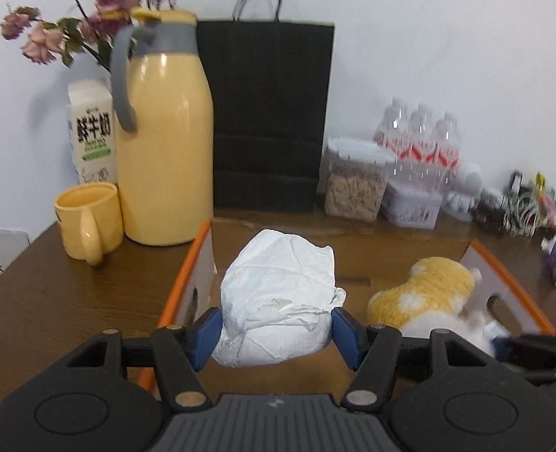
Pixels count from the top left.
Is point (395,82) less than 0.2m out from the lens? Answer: No.
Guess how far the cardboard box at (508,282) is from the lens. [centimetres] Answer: Around 24.0cm.
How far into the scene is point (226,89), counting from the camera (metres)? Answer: Around 0.432m.
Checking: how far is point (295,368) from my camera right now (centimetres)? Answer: Around 22.6cm.
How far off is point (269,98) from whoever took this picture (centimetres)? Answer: Around 43.5cm.
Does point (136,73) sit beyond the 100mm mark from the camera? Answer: Yes.
